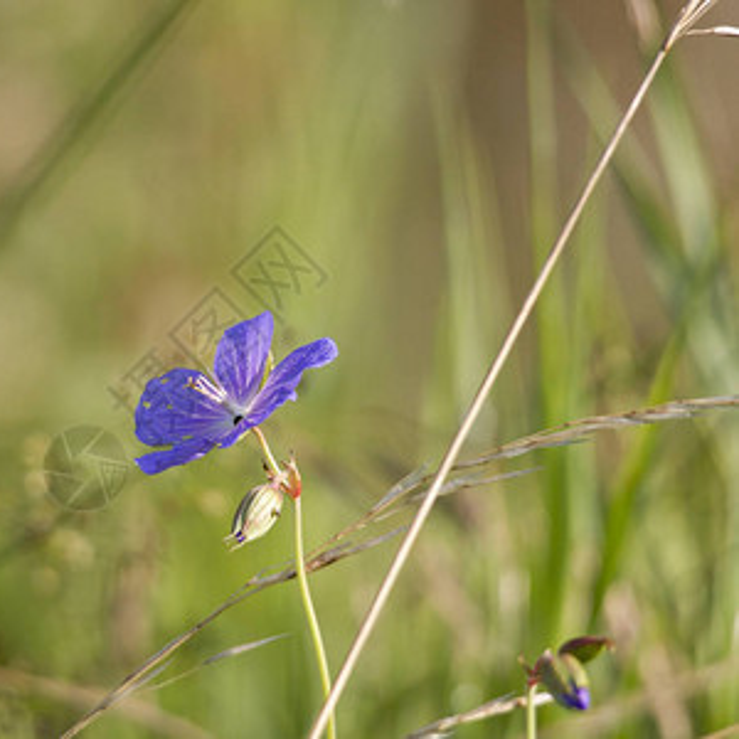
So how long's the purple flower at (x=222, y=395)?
0.034m.
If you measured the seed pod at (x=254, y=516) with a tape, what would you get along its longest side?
0.011m.
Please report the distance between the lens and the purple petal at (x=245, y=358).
0.326m.
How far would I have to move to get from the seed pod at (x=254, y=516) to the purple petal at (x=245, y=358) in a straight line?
0.025m.
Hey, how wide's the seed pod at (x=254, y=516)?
0.006m.
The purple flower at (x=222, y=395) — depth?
0.331m.
